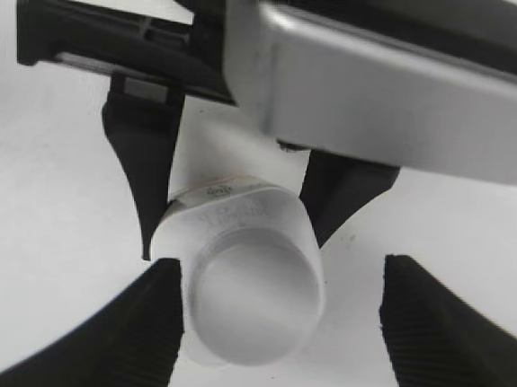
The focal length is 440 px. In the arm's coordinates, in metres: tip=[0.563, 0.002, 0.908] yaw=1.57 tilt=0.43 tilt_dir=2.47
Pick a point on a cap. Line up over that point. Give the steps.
Cap: at (255, 297)
Spot straight below the gripper: (275, 281)
Offset right in the picture ~ -0.006 m
Offset up in the picture ~ -0.004 m
Picture right, in the arm's axes = (cos(yaw), sin(yaw)) = (cos(1.57), sin(1.57)) = (0.001, 1.000)
Picture up, in the arm's axes = (-sin(yaw), cos(yaw)) = (-1.000, 0.001)
Move = offset right * picture right + offset up * picture up = -0.006 * (0.001, 1.000) + (-0.004) * (-1.000, 0.001) = (0.004, -0.006) m
Goal = tip + move = (0.563, 0.002) + (0.004, -0.006) = (0.567, -0.004) m
Distance to move = sqrt(0.004**2 + (-0.006)**2) = 0.007 m
Lined up already (within 0.02 m)? 0.007 < 0.02, so yes
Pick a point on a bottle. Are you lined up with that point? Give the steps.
Bottle: at (230, 215)
Spot straight below the gripper: (275, 281)
Offset right in the picture ~ -0.009 m
Offset up in the picture ~ 0.017 m
Picture right, in the arm's axes = (cos(yaw), sin(yaw)) = (cos(1.57), sin(1.57)) = (0.001, 1.000)
Picture up, in the arm's axes = (-sin(yaw), cos(yaw)) = (-1.000, 0.001)
Move = offset right * picture right + offset up * picture up = -0.009 * (0.001, 1.000) + 0.017 * (-1.000, 0.001) = (-0.017, -0.009) m
Goal = tip + move = (0.563, 0.002) + (-0.017, -0.009) = (0.546, -0.007) m
Distance to move = sqrt((-0.017)**2 + (-0.009)**2) = 0.019 m
Lined up (within 0.02 m)? 0.019 < 0.02, so yes
